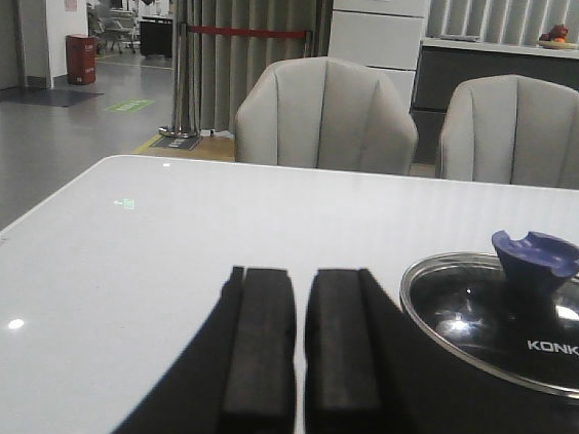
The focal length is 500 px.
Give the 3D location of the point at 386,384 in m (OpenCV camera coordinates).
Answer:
(0.015, 0.026, 0.082)

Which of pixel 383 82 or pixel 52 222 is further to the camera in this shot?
pixel 383 82

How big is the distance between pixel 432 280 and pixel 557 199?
0.616 m

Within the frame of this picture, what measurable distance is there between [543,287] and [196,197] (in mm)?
563

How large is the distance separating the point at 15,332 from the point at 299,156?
1046mm

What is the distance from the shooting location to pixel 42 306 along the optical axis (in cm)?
49.6

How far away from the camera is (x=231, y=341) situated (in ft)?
0.292

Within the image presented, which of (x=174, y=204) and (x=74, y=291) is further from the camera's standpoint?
(x=174, y=204)

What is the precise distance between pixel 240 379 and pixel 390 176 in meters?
0.907

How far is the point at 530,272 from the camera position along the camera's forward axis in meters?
0.324

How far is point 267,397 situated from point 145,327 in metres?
0.418

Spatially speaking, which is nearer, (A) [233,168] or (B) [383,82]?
(A) [233,168]

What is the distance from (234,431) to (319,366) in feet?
0.062

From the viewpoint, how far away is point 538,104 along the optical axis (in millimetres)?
1352

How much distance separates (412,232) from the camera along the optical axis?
0.713 m

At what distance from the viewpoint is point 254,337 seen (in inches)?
3.57

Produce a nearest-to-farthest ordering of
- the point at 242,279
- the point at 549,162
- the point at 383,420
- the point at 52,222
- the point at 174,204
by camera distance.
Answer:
the point at 383,420 → the point at 242,279 → the point at 52,222 → the point at 174,204 → the point at 549,162

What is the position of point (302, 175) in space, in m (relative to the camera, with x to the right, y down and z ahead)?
(0.024, -0.077, 0.934)

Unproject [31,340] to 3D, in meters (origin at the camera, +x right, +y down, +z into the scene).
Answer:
(-0.219, 0.104, 0.446)

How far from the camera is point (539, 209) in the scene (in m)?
0.835

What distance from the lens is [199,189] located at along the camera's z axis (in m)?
0.827

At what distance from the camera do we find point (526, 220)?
0.785 m

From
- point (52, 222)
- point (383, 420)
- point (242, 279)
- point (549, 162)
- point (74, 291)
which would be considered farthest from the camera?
point (549, 162)
